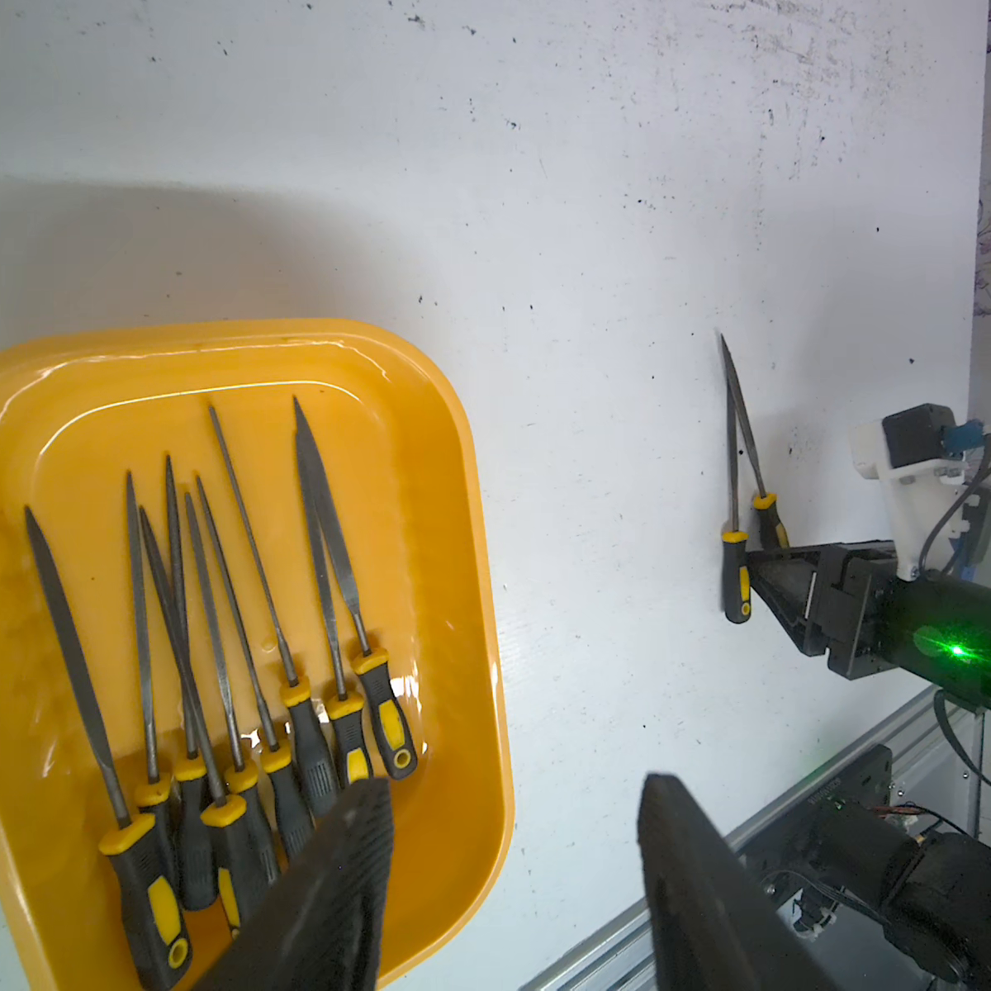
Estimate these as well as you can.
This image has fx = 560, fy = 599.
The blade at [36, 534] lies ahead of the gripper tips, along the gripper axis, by 4.3 in.
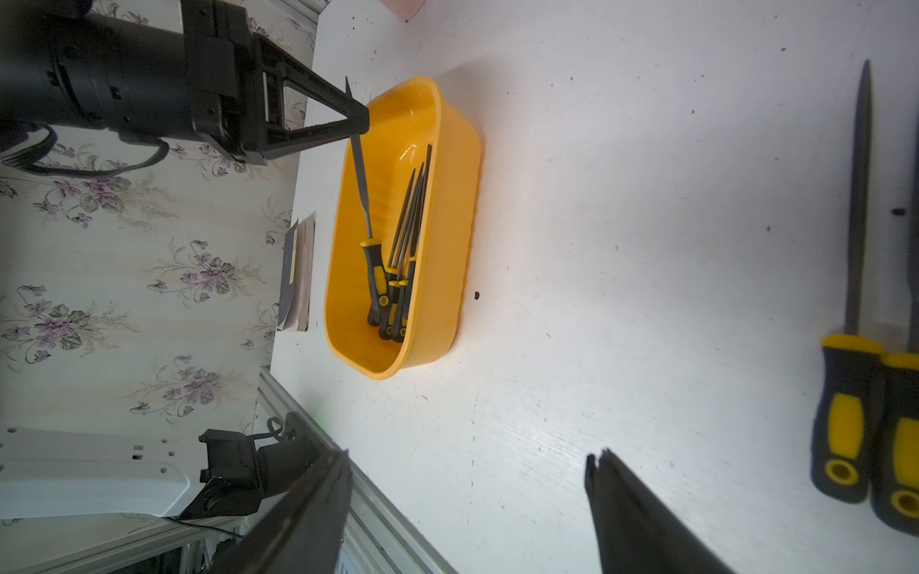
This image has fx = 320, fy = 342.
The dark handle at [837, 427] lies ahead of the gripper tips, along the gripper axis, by 1.1 in.
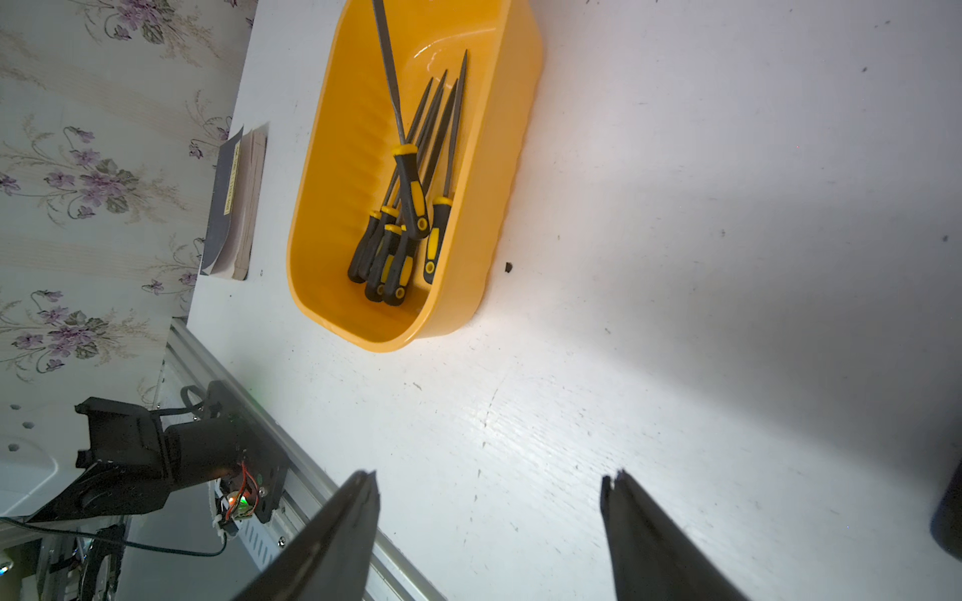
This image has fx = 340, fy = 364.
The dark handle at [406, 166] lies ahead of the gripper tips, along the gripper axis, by 7.6 in.
